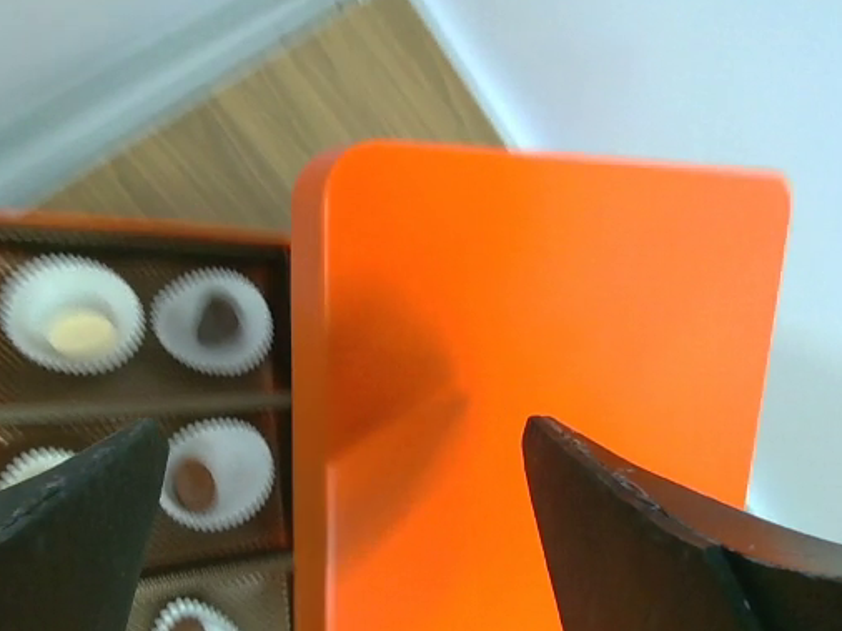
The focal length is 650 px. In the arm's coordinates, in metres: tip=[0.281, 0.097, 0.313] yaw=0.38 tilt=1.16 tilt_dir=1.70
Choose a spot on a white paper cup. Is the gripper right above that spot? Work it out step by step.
White paper cup: pixel (54, 288)
Spot straight below the gripper: (318, 437)
Error right in the picture ≈ -0.043 m
Error up in the picture ≈ 0.106 m
Picture right, in the arm's axes = (cos(yaw), sin(yaw)) = (cos(0.38), sin(0.38)) = (0.929, 0.371)
Picture up, in the arm's axes = (-sin(yaw), cos(yaw)) = (-0.371, 0.929)
Move = error right × picture right + error up × picture up = -0.043 × (0.929, 0.371) + 0.106 × (-0.371, 0.929) = (-0.079, 0.083) m
New position = tip + move = (0.281, 0.097) + (-0.079, 0.083) = (0.202, 0.180) m
Distance to move = √((-0.079)² + 0.083²) = 0.115 m
Lined up (within 0.02 m)? 0.115 ≥ 0.02, so no
